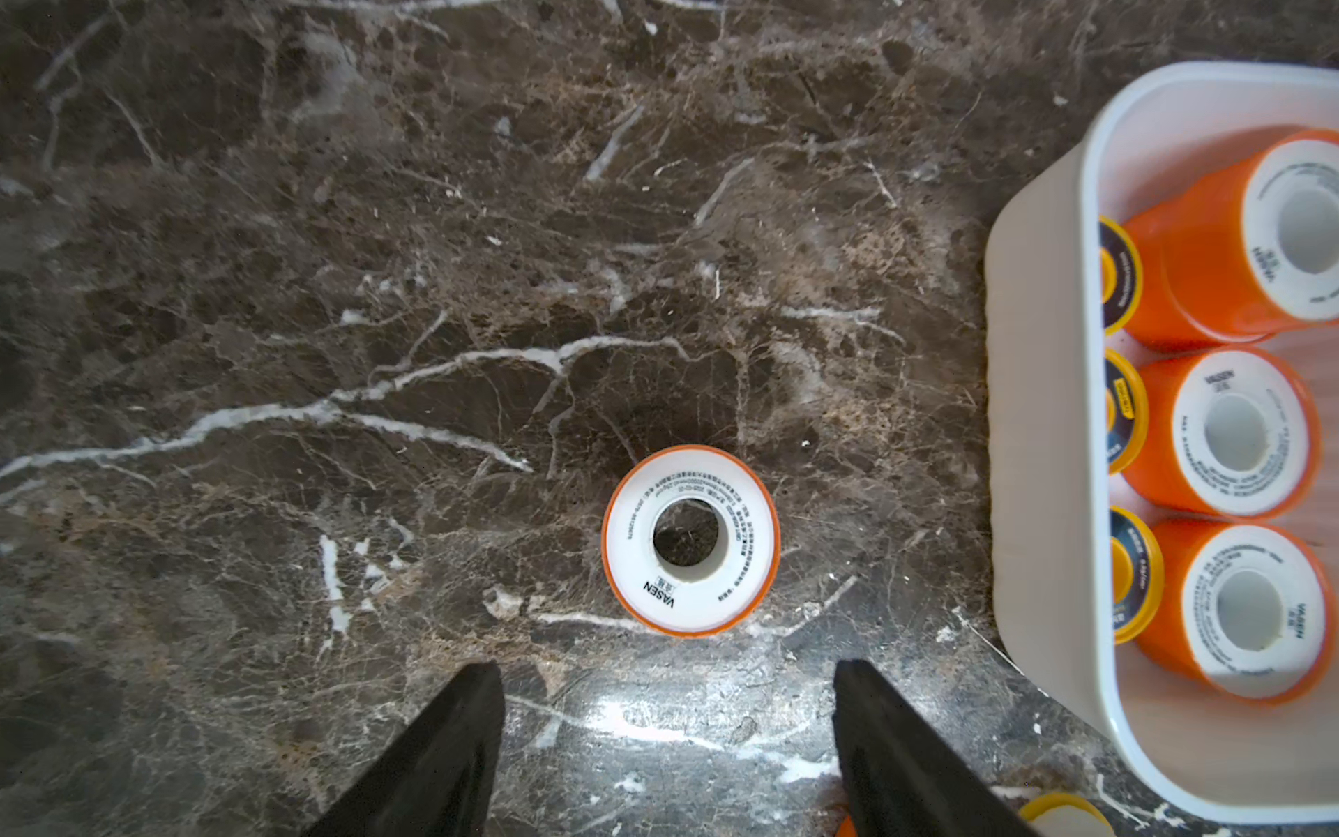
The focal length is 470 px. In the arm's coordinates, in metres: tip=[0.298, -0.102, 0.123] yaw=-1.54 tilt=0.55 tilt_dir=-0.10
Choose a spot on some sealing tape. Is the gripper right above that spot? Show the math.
Sealing tape: at (699, 600)
Spot straight below the gripper: (646, 572)
Offset right in the image ~ 0.021 m
Offset up in the image ~ -0.011 m
Image right, in the arm's axes = (cos(yaw), sin(yaw)) = (cos(-1.54), sin(-1.54)) = (0.031, -1.000)
Image up, in the arm's axes = (-sin(yaw), cos(yaw)) = (1.000, 0.031)
Move = offset right * image right + offset up * image up = 0.021 * (0.031, -1.000) + (-0.011) * (1.000, 0.031) = (-0.010, -0.021) m
Goal = tip + move = (0.298, -0.102) + (-0.010, -0.021) = (0.288, -0.123) m
Distance to move = sqrt((-0.010)**2 + (-0.021)**2) = 0.023 m
Lined up (within 0.02 m)? 0.023 >= 0.02, so no
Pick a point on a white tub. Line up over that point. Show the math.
White tub: at (1197, 751)
Spot straight below the gripper: (646, 572)
Offset right in the image ~ 0.208 m
Offset up in the image ~ -0.062 m
Image right, in the arm's axes = (cos(yaw), sin(yaw)) = (cos(-1.54), sin(-1.54)) = (0.031, -1.000)
Image up, in the arm's axes = (-sin(yaw), cos(yaw)) = (1.000, 0.031)
Move = offset right * image right + offset up * image up = 0.208 * (0.031, -1.000) + (-0.062) * (1.000, 0.031) = (-0.056, -0.210) m
Goal = tip + move = (0.298, -0.102) + (-0.056, -0.210) = (0.242, -0.312) m
Distance to move = sqrt((-0.056)**2 + (-0.210)**2) = 0.217 m
Lined up before the move (within 0.02 m)? 0.217 >= 0.02, so no
